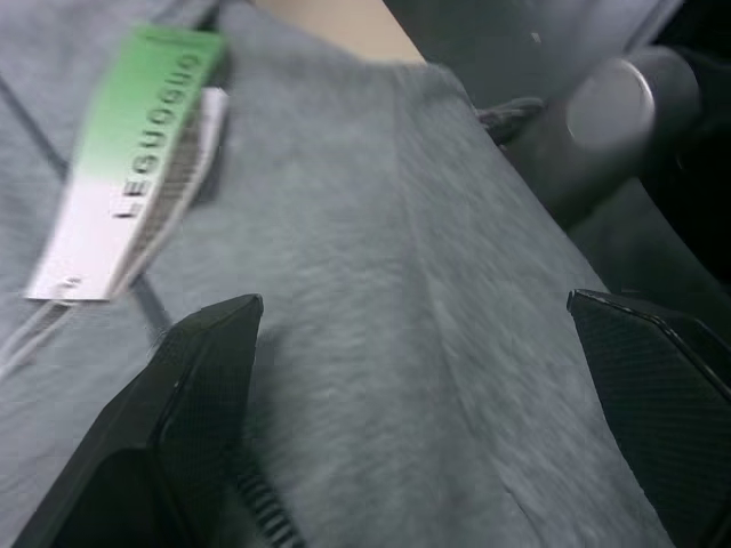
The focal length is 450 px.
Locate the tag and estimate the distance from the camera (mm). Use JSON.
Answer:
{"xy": [127, 171], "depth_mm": 129}

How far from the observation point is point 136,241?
12.0 cm

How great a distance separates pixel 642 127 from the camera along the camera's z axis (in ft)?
1.056

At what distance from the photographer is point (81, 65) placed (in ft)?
0.542

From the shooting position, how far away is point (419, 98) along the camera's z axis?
0.156 meters

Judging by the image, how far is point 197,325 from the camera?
0.078 metres

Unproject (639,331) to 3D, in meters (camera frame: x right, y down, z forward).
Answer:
(0.048, 0.010, 0.077)

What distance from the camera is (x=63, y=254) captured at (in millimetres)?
117

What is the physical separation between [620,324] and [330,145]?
0.100 meters

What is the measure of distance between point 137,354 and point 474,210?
0.101m

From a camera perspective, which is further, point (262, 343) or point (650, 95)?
point (650, 95)

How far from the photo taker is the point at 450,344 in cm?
11.0

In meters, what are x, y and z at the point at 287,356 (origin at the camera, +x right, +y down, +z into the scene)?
(-0.018, 0.019, 0.105)

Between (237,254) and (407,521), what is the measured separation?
0.078m

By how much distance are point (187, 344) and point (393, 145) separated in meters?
0.096

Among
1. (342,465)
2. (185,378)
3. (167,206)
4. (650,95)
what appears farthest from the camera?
(650,95)

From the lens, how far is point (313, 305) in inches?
4.39

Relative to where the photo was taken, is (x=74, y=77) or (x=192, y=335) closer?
(x=192, y=335)
